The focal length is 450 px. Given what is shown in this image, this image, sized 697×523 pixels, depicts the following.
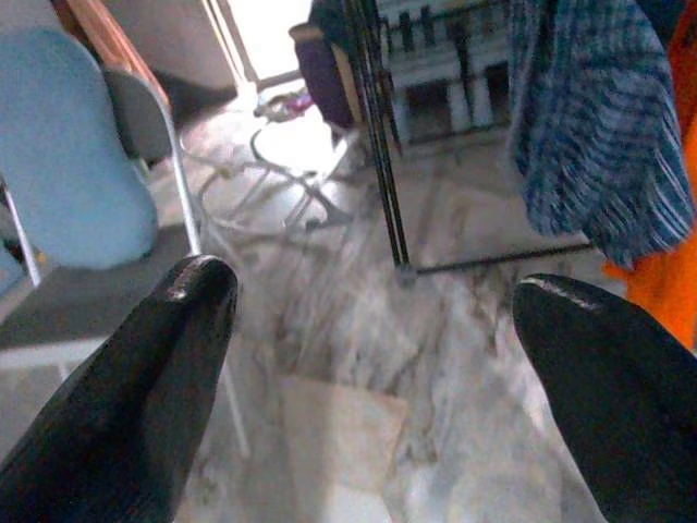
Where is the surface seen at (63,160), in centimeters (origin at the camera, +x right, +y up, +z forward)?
(-57.5, 19.7, 87.5)

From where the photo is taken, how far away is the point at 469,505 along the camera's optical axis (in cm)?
77.5

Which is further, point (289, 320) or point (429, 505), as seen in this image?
point (289, 320)

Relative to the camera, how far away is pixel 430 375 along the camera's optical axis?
986 millimetres

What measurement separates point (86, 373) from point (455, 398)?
3.095ft

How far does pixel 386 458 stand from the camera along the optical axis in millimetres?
871

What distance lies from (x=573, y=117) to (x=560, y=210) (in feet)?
0.411

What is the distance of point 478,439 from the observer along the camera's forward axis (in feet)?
2.797

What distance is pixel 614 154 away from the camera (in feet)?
1.454

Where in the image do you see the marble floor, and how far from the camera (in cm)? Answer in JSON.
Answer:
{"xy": [349, 359], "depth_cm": 107.3}

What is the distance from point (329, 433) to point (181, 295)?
36.73 inches

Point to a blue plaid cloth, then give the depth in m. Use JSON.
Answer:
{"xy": [600, 121], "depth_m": 0.438}

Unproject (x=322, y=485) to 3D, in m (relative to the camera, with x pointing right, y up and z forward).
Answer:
(-0.060, -0.438, 0.862)

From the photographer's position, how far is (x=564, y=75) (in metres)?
0.454

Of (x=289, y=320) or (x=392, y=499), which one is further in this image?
(x=289, y=320)

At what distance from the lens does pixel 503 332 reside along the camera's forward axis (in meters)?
1.030

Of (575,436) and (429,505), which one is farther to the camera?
(429,505)

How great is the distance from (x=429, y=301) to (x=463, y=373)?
0.236 metres

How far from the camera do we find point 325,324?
118.1 centimetres
